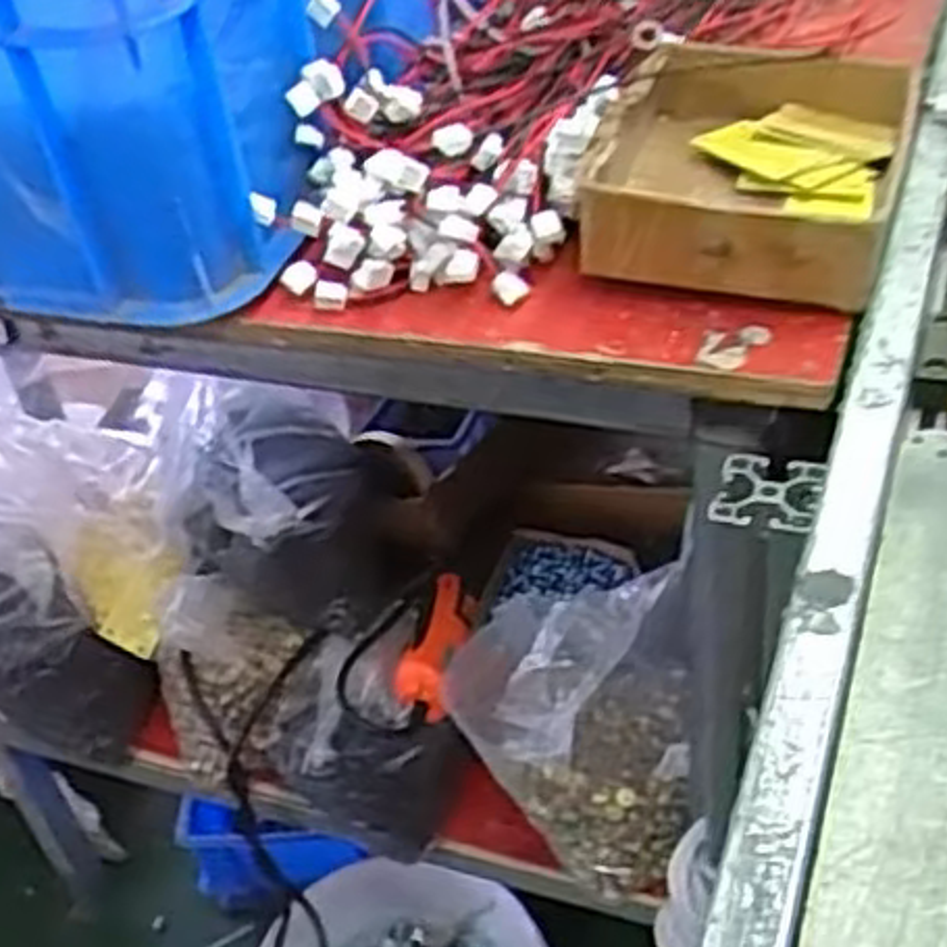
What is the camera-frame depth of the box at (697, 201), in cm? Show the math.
Edges: (587, 155), (893, 197)
Real size across the view: about 15.1 cm
Size in the image = sqrt((893 - 587)^2 + (197 - 155)^2) = 309 px
Focal length: about 1290 px
Distance = focal length * real size / size in the image = 1290 * 15.1 / 309 = 63.0 cm
